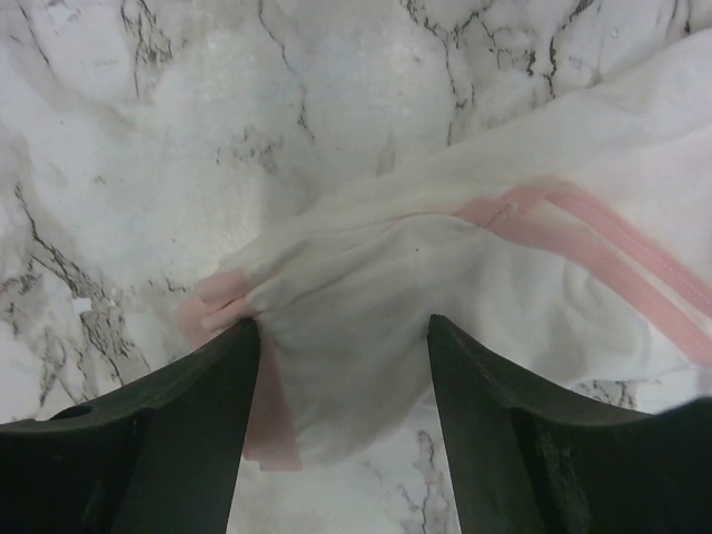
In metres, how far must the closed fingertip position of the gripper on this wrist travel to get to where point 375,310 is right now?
0.01

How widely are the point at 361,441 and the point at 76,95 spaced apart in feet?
0.50

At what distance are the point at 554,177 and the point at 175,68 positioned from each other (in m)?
0.12

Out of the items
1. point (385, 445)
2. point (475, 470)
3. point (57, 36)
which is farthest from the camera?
point (385, 445)

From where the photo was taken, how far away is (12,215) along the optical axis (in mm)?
146

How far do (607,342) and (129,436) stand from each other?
0.14 metres

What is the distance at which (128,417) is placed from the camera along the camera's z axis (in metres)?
0.07

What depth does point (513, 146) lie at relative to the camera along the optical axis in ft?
0.45

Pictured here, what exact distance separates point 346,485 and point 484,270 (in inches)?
4.15

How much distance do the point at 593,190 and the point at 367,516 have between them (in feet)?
0.51

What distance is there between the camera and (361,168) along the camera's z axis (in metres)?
0.14

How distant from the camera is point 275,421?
0.16m

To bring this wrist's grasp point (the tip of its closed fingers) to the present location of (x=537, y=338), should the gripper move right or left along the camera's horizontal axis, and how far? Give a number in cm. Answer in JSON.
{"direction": "right", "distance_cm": 6.7}

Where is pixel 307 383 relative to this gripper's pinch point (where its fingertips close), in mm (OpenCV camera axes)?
(-12, 21, 7)

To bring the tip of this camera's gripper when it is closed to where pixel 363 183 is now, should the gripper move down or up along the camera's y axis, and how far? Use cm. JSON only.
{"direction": "up", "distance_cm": 4.8}

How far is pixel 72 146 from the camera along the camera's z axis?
5.49 inches

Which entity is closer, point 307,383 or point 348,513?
point 307,383

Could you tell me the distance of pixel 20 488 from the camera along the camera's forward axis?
0.05m

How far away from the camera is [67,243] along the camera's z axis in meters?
0.15

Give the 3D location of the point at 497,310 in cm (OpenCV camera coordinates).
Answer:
(4.7, 1.4, 14.8)

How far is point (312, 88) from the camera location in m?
0.14

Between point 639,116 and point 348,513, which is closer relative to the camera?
point 639,116

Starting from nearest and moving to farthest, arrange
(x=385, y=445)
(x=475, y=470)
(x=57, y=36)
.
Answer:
(x=475, y=470) → (x=57, y=36) → (x=385, y=445)

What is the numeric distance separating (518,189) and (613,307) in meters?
0.05

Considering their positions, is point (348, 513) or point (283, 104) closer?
point (283, 104)

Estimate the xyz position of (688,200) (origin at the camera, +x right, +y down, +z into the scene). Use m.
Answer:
(0.106, -0.022, 0.139)

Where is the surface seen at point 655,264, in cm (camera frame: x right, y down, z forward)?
(9.7, -0.2, 14.2)
